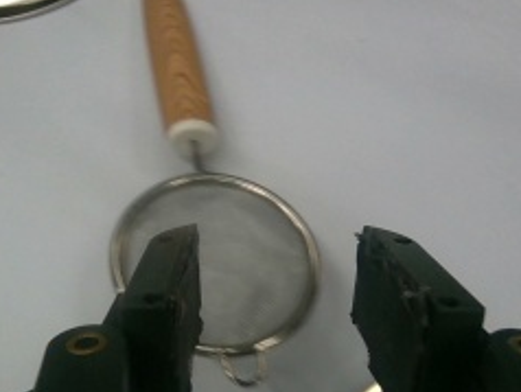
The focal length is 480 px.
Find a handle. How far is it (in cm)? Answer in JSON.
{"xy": [191, 130], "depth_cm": 18.0}
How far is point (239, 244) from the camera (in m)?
0.191
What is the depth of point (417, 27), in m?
0.246
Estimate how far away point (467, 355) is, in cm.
7.3
